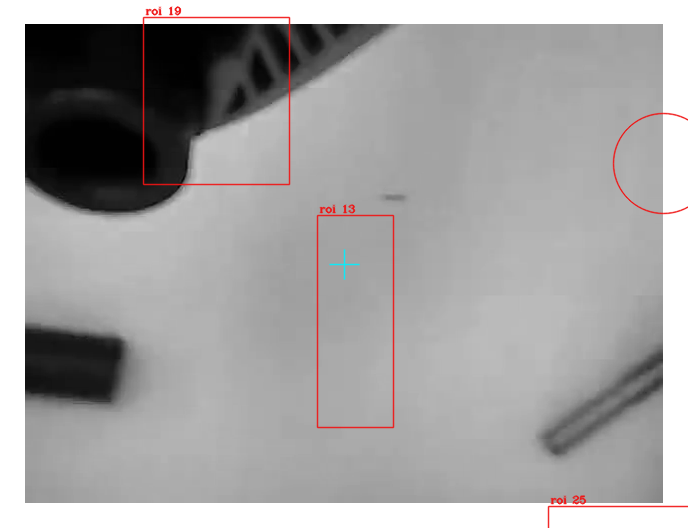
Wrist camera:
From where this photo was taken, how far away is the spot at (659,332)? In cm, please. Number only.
25.4
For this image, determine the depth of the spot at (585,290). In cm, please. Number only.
26.4
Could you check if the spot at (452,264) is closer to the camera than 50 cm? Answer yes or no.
Yes
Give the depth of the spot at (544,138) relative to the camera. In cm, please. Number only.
28.7
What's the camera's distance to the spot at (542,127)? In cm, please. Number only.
28.8
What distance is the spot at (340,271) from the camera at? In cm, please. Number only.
28.0
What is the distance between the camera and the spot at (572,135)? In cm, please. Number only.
28.6
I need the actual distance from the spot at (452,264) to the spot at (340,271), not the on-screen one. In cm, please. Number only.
6.8
